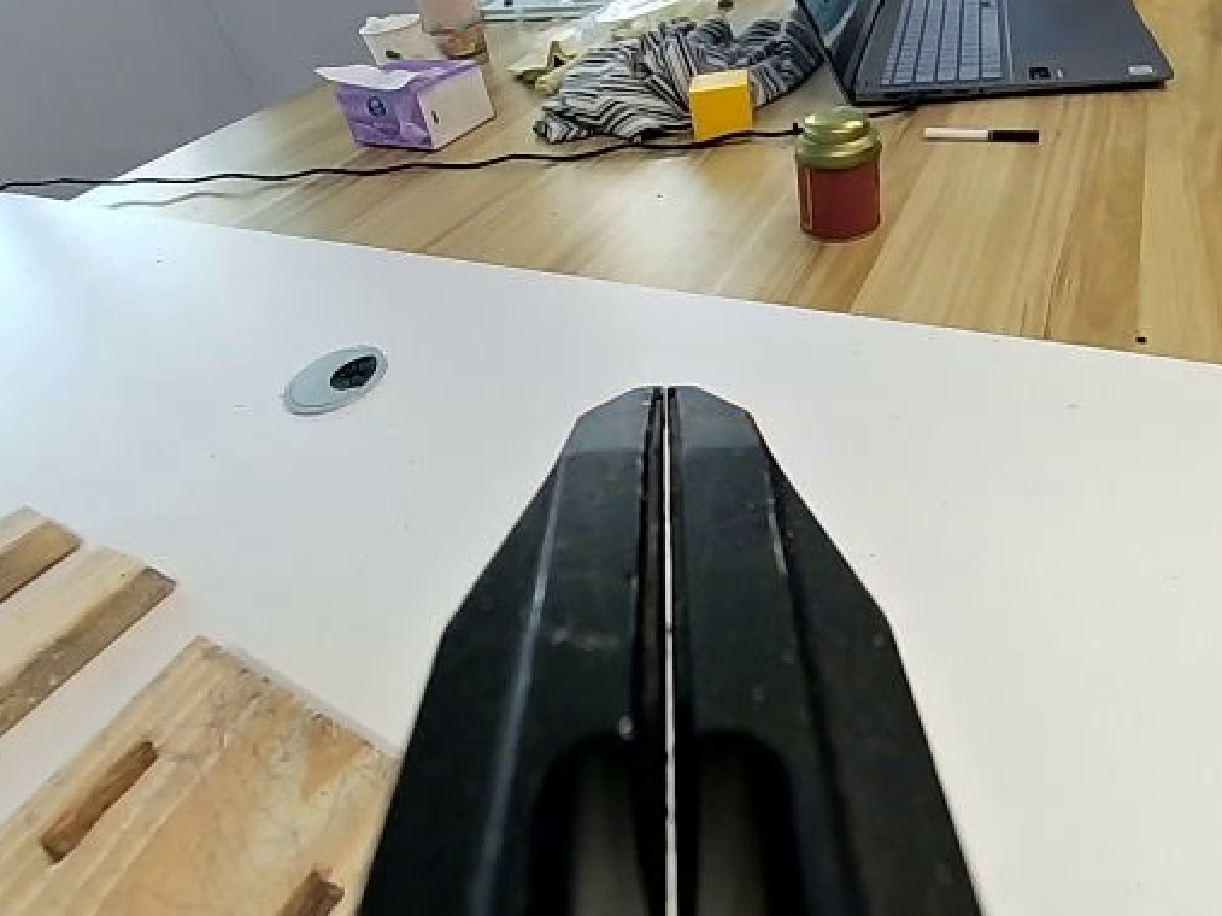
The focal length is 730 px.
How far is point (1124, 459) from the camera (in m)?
0.29
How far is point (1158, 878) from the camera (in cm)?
18.7
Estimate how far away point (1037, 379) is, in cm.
32.9
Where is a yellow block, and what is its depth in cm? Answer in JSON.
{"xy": [721, 95], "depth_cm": 61.8}
